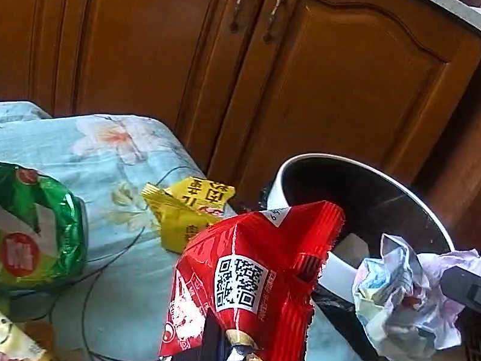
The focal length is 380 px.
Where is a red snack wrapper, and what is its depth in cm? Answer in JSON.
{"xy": [254, 286], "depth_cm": 10.2}
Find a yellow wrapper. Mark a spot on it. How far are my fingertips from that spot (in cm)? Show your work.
Where the fingertips would meet: at (236, 320), depth ≈ 13.1 cm
Yellow wrapper: at (193, 214), depth ≈ 27.6 cm
Forward = object depth − fingertip depth = 27.6 − 13.1 = 14.5 cm
Right of the fingertips ≈ -3.2 cm
Down from the fingertips ≈ -4.0 cm
Distance = √(forward² + right² + down²) = √(14.5² + (-3.2)² + (-4.0)²) = 15.4 cm
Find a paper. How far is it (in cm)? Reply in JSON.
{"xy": [404, 304], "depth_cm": 18.7}
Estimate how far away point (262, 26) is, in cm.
66.2
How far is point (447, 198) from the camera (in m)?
0.783
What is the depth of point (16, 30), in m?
0.743
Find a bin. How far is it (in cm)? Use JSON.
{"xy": [335, 271], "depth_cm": 27.9}
